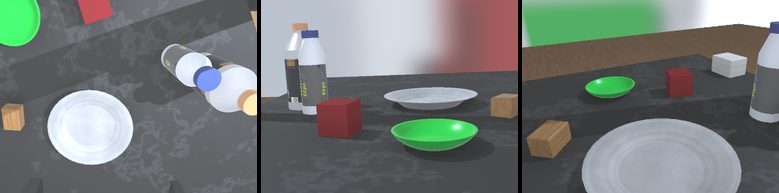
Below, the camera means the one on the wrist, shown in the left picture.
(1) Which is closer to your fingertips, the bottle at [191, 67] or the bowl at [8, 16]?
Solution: bottle
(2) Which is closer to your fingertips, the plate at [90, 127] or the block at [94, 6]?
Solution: block
